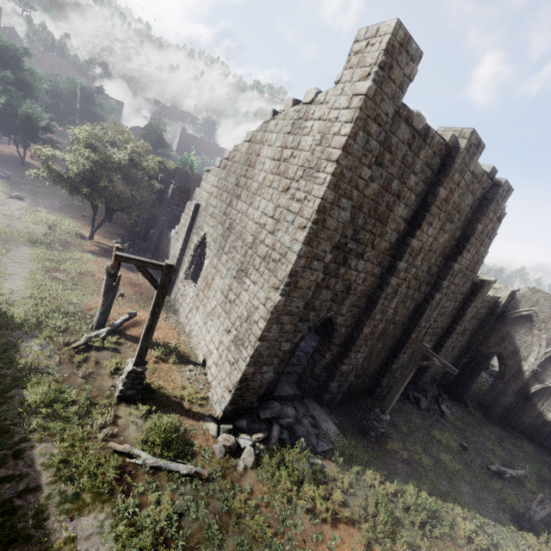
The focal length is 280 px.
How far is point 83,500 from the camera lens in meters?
6.02

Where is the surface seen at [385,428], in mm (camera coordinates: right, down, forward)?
(5226, 7276, 13117)

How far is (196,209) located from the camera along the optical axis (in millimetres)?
15352

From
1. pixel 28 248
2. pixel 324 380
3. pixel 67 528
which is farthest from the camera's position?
pixel 28 248

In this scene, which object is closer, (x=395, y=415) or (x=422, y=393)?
(x=395, y=415)

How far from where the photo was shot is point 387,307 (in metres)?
11.7

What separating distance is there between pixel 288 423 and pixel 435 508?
5.50m

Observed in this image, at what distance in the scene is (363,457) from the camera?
1025 centimetres

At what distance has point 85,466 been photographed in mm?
6680

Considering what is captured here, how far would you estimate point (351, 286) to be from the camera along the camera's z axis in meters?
10.5

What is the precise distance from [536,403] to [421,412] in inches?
431

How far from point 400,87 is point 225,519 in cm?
1180

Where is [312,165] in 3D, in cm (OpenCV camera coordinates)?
(106, -318, 799)

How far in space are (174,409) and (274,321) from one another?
451cm

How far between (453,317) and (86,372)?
1898cm

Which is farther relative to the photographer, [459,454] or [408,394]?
[408,394]

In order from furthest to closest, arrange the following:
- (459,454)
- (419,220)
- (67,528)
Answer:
(459,454), (419,220), (67,528)

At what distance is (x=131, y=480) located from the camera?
6.69 m

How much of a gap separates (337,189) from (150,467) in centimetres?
892

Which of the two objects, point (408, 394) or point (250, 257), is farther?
point (408, 394)

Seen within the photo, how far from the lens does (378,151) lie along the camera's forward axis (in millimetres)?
7758

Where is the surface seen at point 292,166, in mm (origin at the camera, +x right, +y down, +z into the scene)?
(563, -3650, 9234)

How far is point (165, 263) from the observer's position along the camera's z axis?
304 inches
